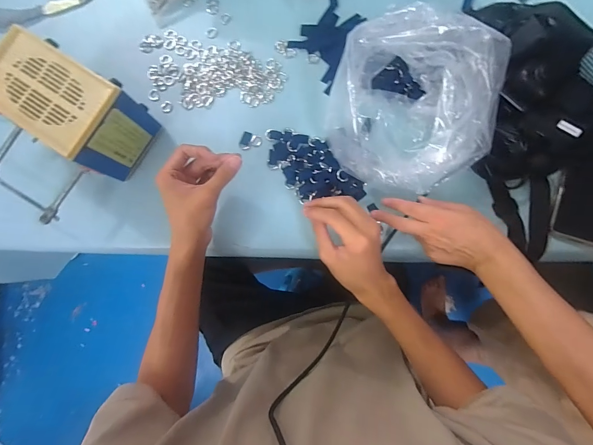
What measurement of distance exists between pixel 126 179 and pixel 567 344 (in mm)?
574

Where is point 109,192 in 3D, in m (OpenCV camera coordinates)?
(-0.298, -0.048, 0.486)

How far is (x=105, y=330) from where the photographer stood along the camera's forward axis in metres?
1.358

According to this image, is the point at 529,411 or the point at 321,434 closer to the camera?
the point at 321,434

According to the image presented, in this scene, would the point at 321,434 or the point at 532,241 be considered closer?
the point at 321,434

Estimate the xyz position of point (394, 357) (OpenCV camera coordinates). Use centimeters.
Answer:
(15.0, 20.8, 49.2)

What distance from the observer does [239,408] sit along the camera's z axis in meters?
0.349

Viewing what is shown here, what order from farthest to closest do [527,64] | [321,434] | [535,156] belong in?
[535,156], [527,64], [321,434]

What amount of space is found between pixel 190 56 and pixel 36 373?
59.22 inches

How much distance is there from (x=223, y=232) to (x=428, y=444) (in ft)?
1.156

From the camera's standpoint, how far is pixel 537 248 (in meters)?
0.453

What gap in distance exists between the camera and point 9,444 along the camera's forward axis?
1.233m

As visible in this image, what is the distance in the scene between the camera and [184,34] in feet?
1.703

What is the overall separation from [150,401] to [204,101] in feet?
1.429

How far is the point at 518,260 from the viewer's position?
0.347 meters

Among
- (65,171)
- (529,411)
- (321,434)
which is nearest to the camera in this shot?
(321,434)

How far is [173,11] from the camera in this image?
1.706 ft

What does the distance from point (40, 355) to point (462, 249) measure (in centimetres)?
164.9

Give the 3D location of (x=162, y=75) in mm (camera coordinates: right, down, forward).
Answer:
(-223, -243, 508)

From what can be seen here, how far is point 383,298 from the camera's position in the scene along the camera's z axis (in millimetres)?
405

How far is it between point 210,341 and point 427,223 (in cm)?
50.3

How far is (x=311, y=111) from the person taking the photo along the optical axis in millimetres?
491

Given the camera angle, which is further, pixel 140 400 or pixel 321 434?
pixel 140 400
